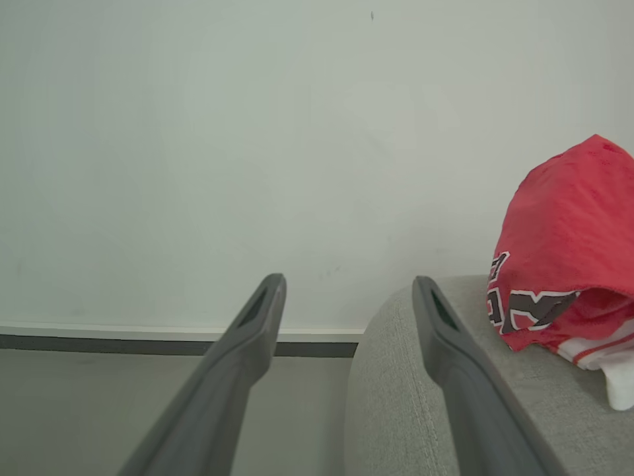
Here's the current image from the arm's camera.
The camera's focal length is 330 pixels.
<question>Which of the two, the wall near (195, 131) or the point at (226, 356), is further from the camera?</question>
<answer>wall near (195, 131)</answer>
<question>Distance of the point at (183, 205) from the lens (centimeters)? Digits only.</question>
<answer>55.7</answer>
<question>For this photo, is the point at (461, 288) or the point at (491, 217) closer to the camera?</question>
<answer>point at (461, 288)</answer>
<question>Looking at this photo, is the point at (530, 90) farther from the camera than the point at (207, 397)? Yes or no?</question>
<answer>yes</answer>
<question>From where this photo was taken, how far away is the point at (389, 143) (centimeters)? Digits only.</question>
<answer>49.4</answer>
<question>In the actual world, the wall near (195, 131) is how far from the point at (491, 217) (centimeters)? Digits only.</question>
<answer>49.1</answer>
